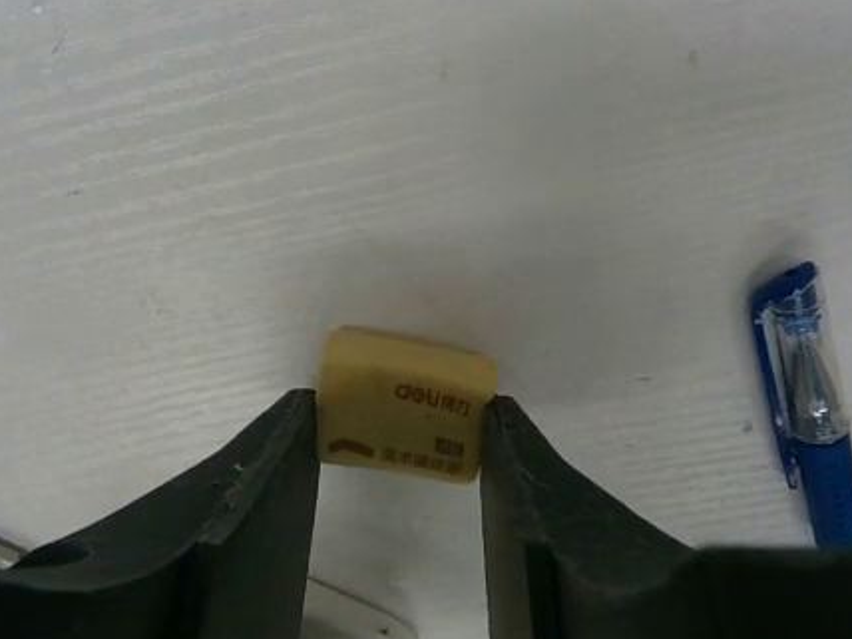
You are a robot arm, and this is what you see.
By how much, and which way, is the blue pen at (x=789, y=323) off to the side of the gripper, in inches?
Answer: Right 2.8in
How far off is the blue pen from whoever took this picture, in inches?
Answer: 5.5in
